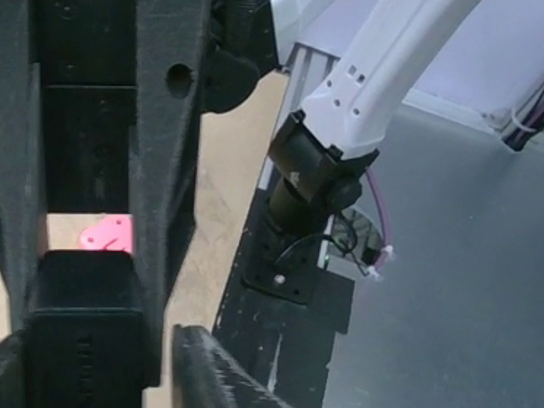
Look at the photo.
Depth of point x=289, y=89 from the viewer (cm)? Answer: Point x=289, y=89 sits about 83.2 centimeters away.
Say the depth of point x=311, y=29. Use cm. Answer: 86.1 centimeters, roughly.
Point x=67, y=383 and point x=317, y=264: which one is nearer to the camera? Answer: Going with point x=67, y=383.
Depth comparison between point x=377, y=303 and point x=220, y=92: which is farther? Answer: Point x=377, y=303 is deeper.
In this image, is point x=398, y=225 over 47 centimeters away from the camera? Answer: Yes
